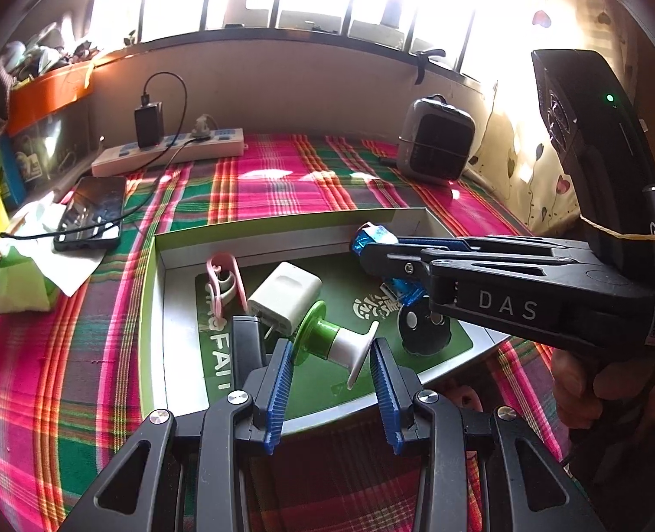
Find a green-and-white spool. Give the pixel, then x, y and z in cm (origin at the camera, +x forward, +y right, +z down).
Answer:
[335, 345], at (11.3, 0.3, 3.5)

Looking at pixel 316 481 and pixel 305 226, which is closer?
pixel 316 481

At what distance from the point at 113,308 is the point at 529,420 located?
327 mm

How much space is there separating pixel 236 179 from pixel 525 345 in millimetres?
360

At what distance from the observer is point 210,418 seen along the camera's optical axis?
0.210 ft

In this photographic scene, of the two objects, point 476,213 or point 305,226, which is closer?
point 305,226

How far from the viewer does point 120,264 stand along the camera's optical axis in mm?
179

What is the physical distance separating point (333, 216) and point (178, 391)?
0.168m

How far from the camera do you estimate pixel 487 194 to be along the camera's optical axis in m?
0.447

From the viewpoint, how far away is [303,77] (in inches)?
16.74

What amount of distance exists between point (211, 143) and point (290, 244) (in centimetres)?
24.5

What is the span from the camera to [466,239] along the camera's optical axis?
5.60 inches

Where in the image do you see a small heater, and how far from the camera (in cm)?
(434,141), 34.9 cm

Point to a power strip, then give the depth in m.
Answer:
[169, 152], 0.315 m

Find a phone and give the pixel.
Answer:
(92, 212)

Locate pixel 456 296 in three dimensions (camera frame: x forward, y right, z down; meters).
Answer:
(0.082, 0.043, 0.010)

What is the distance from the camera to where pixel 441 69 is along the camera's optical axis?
439mm

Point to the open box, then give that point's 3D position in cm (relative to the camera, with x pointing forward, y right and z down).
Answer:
(156, 312), at (14.2, -10.8, 2.8)

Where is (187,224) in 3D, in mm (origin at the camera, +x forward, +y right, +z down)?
(228, -133, -40)

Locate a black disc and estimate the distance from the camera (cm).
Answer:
(422, 329), 16.3 cm

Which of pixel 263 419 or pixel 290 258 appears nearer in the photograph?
pixel 263 419

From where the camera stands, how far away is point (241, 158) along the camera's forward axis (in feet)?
1.179

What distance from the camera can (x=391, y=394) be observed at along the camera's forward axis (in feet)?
0.260
